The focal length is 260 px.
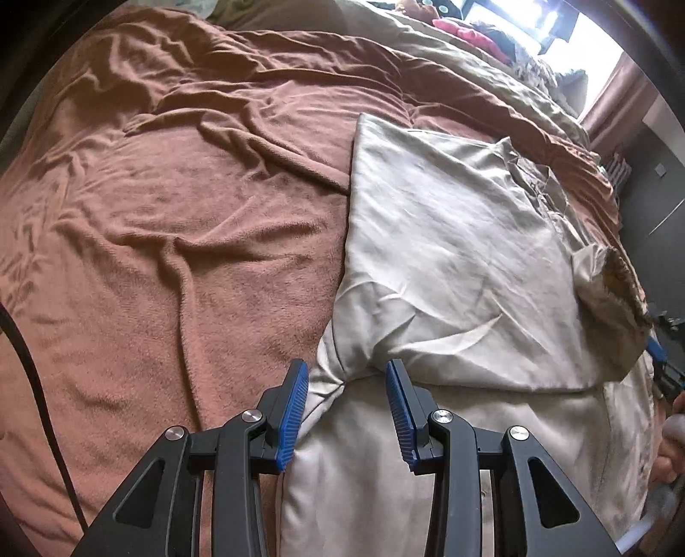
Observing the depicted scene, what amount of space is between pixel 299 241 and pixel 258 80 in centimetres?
34.4

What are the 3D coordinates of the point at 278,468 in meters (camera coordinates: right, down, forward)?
(-0.019, 0.049, 0.064)

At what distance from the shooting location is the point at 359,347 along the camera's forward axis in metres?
0.136

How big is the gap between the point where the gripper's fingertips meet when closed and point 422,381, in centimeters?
5.0

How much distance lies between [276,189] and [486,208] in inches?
8.52

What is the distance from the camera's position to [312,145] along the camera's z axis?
0.801 feet

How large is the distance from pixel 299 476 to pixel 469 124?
0.590m

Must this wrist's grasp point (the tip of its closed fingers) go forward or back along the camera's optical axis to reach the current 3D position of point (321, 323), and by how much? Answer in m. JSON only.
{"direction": "forward", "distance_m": 0.025}

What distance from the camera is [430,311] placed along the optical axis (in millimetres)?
163

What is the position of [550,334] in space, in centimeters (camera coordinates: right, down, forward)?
(19.5, 3.5, 19.1)

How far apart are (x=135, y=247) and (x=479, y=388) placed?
0.257 metres

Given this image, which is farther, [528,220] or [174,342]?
[528,220]

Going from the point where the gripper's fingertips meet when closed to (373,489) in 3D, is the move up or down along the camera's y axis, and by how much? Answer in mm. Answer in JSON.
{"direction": "down", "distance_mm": 63}

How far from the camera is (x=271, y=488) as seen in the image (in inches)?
4.03

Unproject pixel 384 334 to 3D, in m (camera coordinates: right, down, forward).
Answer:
(0.022, 0.020, 0.139)

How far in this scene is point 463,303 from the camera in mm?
177

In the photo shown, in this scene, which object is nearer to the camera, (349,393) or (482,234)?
(349,393)

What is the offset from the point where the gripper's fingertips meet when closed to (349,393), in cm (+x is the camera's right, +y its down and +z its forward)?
(0.3, 1.6, 0.3)

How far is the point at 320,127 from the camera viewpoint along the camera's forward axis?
26.7 centimetres

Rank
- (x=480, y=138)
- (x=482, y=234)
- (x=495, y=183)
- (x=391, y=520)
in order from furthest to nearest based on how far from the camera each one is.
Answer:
(x=480, y=138)
(x=495, y=183)
(x=482, y=234)
(x=391, y=520)

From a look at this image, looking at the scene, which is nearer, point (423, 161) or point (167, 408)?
point (167, 408)

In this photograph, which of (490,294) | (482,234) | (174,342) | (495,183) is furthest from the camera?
(495,183)

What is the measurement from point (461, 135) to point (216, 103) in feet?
1.288

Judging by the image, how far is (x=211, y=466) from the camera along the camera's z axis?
0.062 meters

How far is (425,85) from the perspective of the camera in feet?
1.280

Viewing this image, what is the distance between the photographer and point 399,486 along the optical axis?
11.1cm

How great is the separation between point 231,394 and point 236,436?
0.208ft
